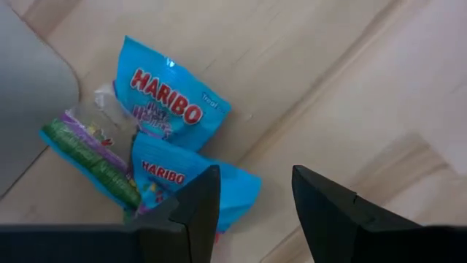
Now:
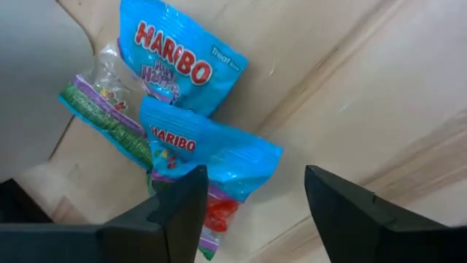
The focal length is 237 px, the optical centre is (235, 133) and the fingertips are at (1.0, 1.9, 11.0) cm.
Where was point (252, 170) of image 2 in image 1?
[237, 198]
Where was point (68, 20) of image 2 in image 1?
[57, 61]
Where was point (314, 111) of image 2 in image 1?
[284, 149]
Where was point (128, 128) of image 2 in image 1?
[111, 164]
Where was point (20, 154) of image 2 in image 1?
out of view
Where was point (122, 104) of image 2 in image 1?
[109, 141]
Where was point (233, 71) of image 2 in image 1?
[219, 114]
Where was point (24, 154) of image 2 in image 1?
out of view
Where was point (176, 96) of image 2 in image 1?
[167, 133]
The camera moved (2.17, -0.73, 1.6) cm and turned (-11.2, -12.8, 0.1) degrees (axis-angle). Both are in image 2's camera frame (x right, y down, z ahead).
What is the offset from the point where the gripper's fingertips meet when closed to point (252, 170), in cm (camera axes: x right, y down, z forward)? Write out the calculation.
Match in image 1: (237, 198)
Lens distortion: small
Corrected for the turn = (237, 198) rotated by (11.2, 12.8, -0.1) degrees = (290, 151)
Parallax in x = 290 - 252 = 38 px
Pixels from centre = 290 - 235 = 55 px
Depth = (focal length * move right - pixels from centre * move ahead) / parallax = (237 * 2.17 - 55 * 1.6) / 38 = (514.29 - 88) / 38 = 426.29 / 38 = 11.2 cm
Right of the camera = (x - centre x) * depth / focal length = (252 - 235) * 11.2 / 237 = 0.8 cm
Down from the camera = (y - centre y) * depth / focal length = (170 - 133) * 11.2 / 237 = 1.7 cm
Offset = (right, down, depth) - fingertips = (0.8, 1.7, 11.2) - (1.0, 1.9, 11.0) = (-0.2, -0.2, 0.2) cm
Would the fingertips close on that exact spot? yes
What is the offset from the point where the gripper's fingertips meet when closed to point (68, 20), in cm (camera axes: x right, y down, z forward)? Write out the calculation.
Match in image 1: (57, 61)
Lens distortion: small
Corrected for the turn = (57, 61) rotated by (11.2, 12.8, -0.1) degrees = (119, 20)
Parallax in x = 119 - 68 = 51 px
Pixels from centre = 119 - 235 = -116 px
Depth = (focal length * move right - pixels from centre * move ahead) / parallax = (237 * 2.17 - (-116) * 1.6) / 51 = (514.29 - (-185.6)) / 51 = 699.89 / 51 = 13.7 cm
Right of the camera ~ -9.8 cm
Down from the camera ~ -6.6 cm
Offset = (right, down, depth) - fingertips = (-9.8, -6.6, 13.7) - (1.0, 1.9, 11.0) = (-10.8, -8.5, 2.7) cm
Would the fingertips close on that exact spot? no
